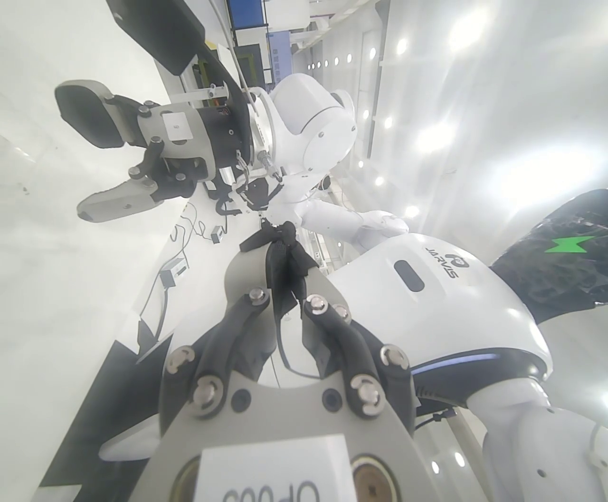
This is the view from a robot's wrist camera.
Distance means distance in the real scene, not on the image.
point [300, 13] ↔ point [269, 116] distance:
743 centimeters
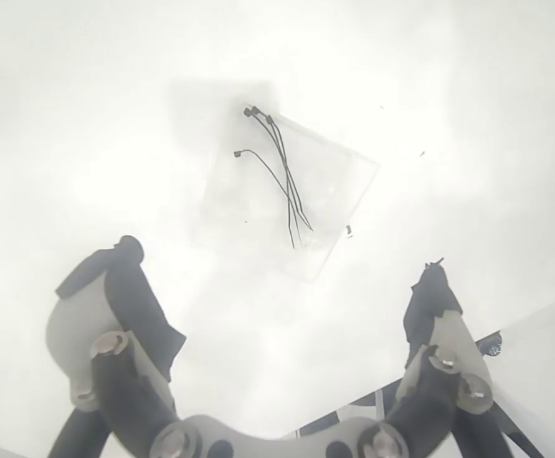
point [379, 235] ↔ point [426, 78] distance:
11 centimeters
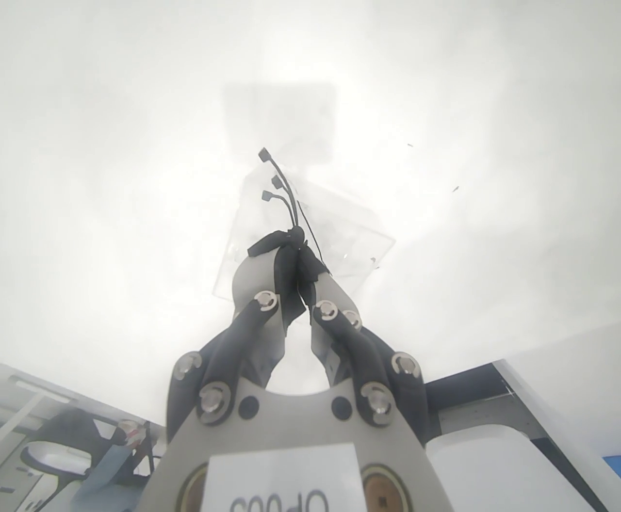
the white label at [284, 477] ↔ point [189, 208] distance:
17 centimeters
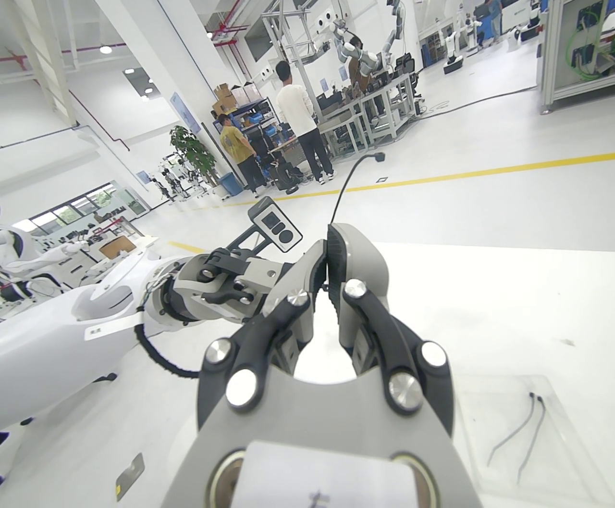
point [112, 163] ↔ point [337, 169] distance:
614 centimeters
